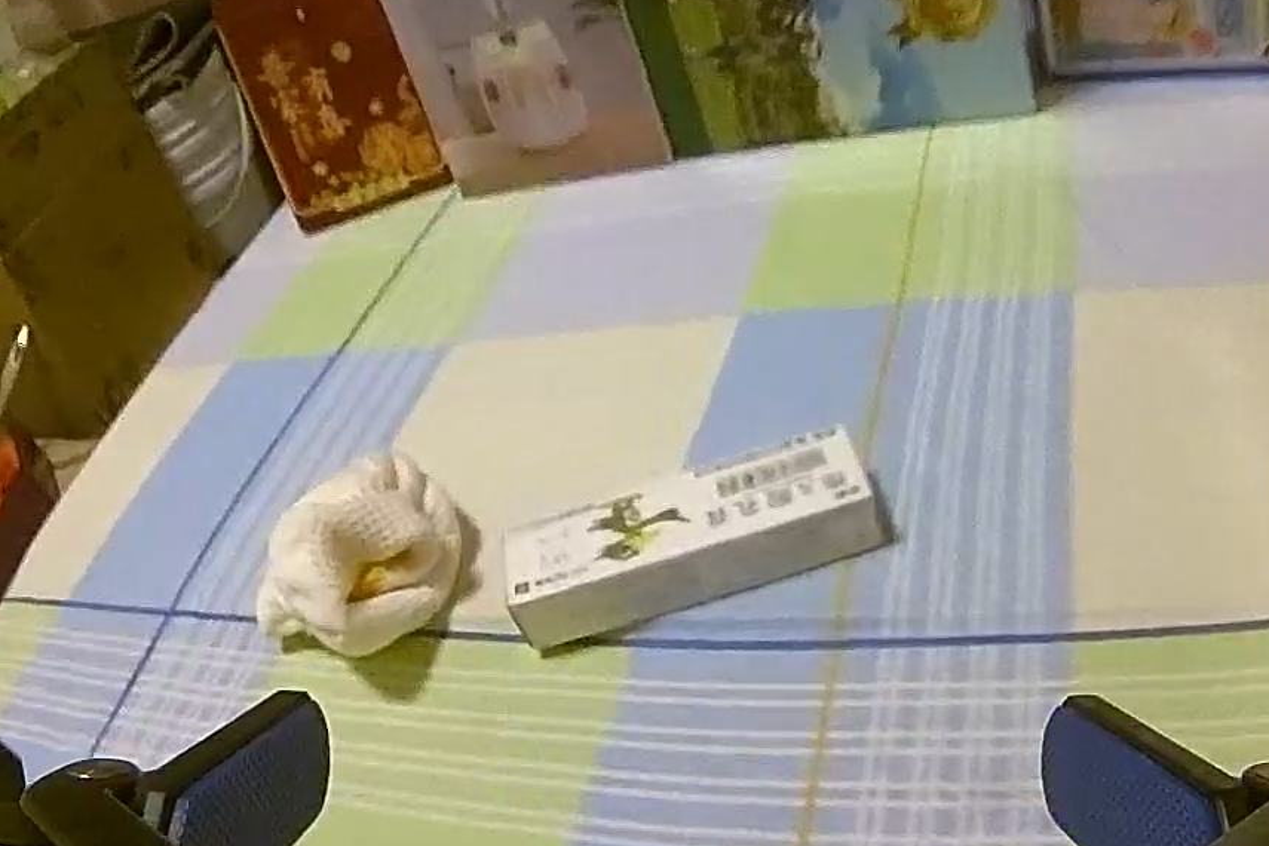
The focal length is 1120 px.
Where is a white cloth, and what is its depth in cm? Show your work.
Pixel: (361, 560)
Opposite edges: (310, 491), (402, 635)
Size in pixels = √((402 − 310)² + (635 − 491)²) = 171 px
True size ≈ 6.1 cm
Distance = focal length × true size / size in pixels = 1120 × 6.1 / 171 = 40.0 cm
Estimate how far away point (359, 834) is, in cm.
33.9
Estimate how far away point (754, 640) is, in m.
0.359
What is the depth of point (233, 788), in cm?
9.7
